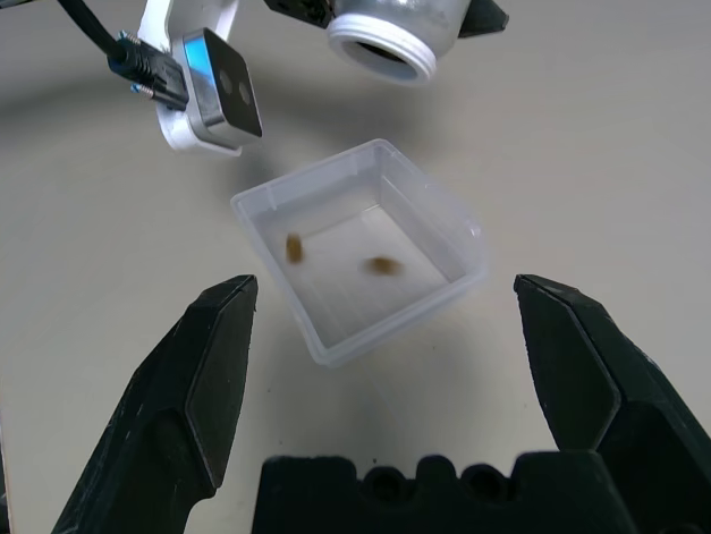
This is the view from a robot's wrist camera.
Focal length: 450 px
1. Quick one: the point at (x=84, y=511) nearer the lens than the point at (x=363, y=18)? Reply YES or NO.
YES
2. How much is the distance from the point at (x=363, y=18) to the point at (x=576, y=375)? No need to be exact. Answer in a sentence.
My estimate is 15 cm.
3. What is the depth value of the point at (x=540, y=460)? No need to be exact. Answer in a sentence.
That's 6 cm.
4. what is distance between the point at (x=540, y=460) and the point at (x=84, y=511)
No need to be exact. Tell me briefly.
Looks like 6 cm.
